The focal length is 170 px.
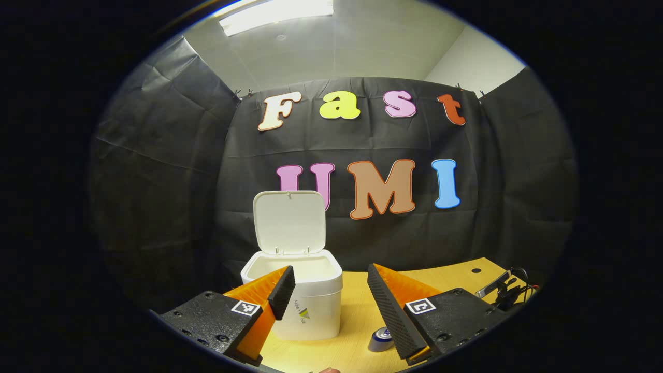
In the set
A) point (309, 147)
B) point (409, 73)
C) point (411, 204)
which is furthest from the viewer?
point (409, 73)

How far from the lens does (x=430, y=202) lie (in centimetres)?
69.6

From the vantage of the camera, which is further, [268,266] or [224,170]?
[224,170]

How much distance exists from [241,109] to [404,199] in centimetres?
121.8

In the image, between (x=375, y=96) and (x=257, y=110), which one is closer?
(x=375, y=96)

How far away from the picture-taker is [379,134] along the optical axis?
2.514ft

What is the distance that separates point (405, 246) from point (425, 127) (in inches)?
27.96

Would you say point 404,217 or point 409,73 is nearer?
point 404,217

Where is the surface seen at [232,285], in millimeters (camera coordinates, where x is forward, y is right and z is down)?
(741, -645, 717)

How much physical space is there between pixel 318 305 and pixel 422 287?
0.870 feet

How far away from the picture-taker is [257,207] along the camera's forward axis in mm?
398

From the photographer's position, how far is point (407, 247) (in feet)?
2.340

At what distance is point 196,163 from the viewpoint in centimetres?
59.9

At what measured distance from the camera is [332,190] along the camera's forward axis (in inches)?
31.35

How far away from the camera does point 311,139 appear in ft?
2.723

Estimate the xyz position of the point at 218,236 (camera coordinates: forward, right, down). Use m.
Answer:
(0.767, -0.667, 0.325)

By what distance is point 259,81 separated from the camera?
1571 millimetres

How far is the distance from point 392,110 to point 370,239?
2.567 ft

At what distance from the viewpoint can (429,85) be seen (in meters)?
0.699

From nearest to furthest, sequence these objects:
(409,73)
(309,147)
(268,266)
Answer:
(268,266) < (309,147) < (409,73)

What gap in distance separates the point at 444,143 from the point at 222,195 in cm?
127.7

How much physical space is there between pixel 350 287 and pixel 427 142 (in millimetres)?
855

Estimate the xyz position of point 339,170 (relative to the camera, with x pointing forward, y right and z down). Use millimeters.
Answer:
(793, 38, -97)
